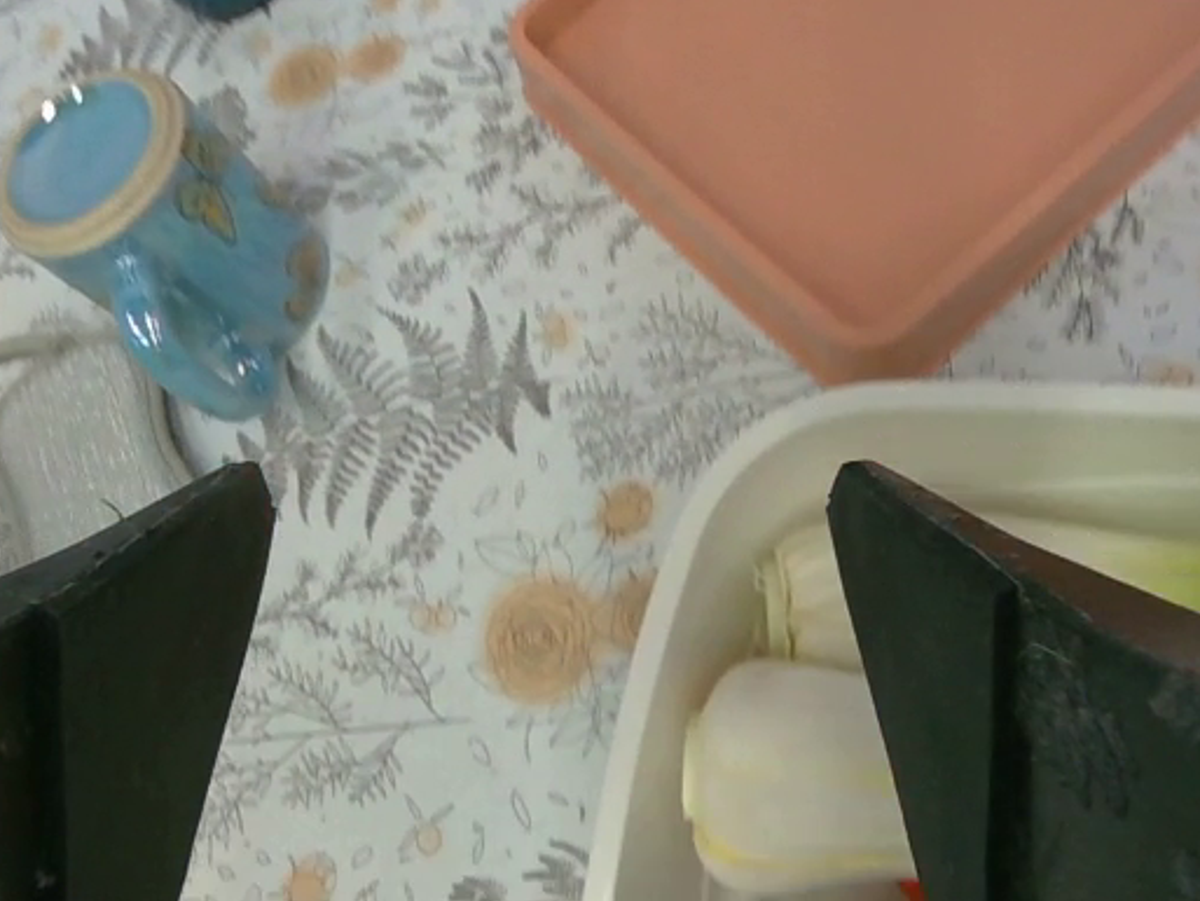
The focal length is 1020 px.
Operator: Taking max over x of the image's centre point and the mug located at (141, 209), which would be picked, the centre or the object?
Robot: the centre
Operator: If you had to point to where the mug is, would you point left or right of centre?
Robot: left
